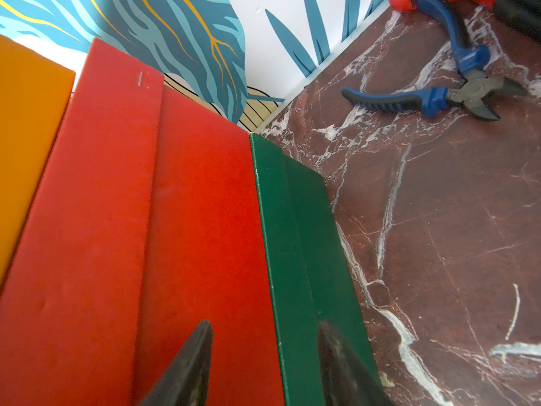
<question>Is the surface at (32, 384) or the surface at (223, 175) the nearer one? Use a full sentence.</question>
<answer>For the surface at (32, 384) versus the surface at (223, 175), closer to the camera is the surface at (32, 384).</answer>
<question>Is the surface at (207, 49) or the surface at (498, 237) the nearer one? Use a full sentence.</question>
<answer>For the surface at (207, 49) versus the surface at (498, 237), closer to the camera is the surface at (498, 237).</answer>
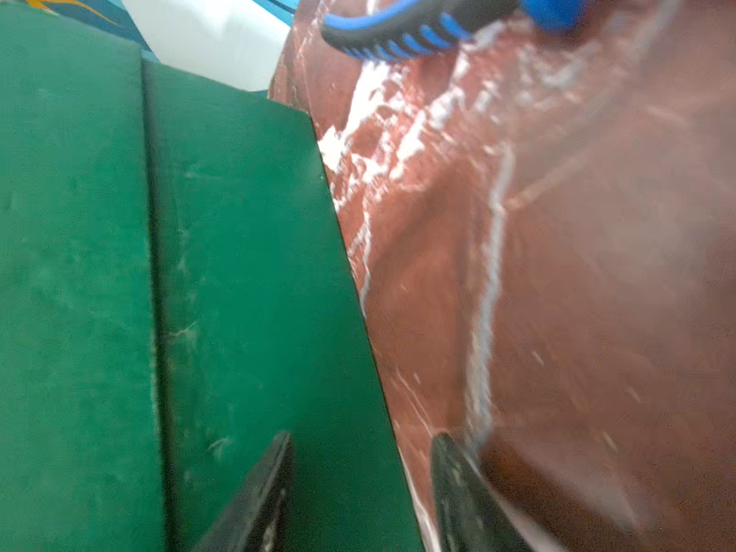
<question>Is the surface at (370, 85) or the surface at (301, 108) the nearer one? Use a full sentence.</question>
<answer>For the surface at (370, 85) versus the surface at (301, 108), closer to the camera is the surface at (370, 85).</answer>
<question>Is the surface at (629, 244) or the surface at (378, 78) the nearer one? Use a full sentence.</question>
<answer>For the surface at (629, 244) versus the surface at (378, 78), closer to the camera is the surface at (629, 244).</answer>
